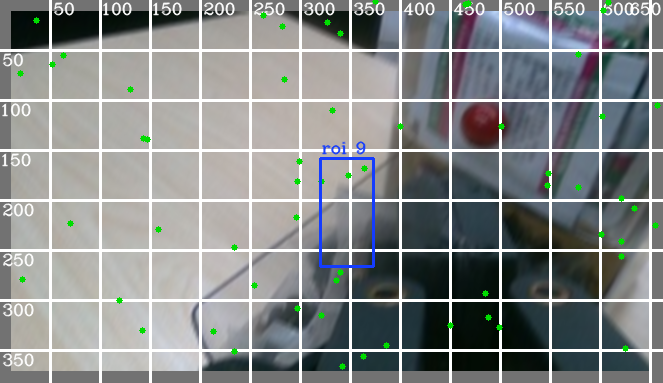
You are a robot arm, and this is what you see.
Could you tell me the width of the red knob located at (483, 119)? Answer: 1.6 cm.
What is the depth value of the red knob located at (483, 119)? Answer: 17.6 cm.
